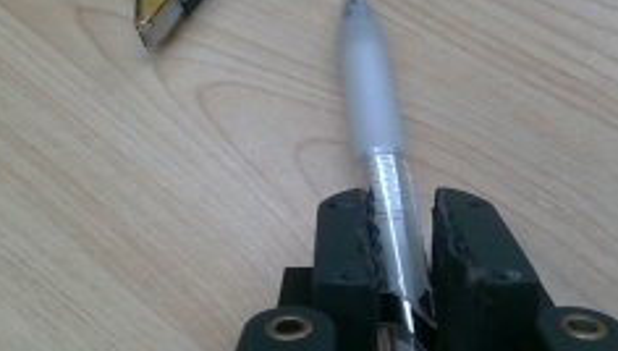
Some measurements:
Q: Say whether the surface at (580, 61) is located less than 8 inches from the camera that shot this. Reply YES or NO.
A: YES
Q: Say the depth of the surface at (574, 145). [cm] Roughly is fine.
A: around 12 centimeters
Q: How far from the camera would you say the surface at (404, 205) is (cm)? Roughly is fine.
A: around 10 centimeters
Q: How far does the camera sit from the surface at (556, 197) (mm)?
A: around 118 millimeters
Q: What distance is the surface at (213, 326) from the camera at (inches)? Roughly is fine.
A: around 4 inches
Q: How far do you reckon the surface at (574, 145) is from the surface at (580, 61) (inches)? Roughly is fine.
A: around 1 inch
